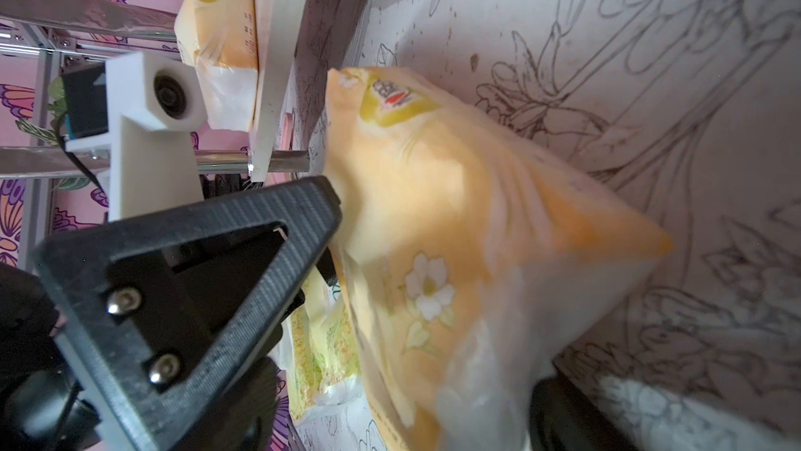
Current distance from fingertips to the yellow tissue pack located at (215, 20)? Right now, the yellow tissue pack located at (215, 20) is 0.250 m from the gripper tips.
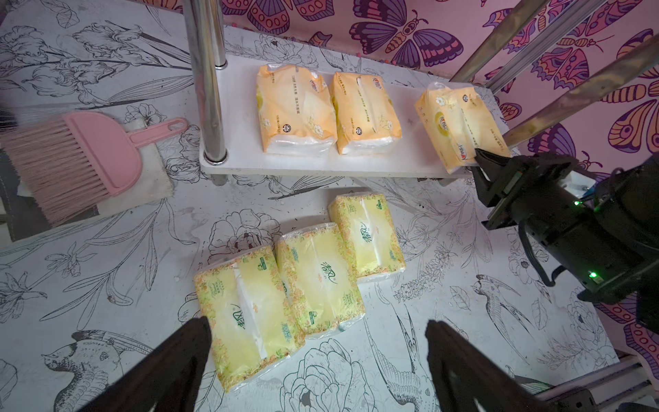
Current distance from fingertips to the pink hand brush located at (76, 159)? Right now, the pink hand brush located at (76, 159) is 0.381 m from the gripper tips.
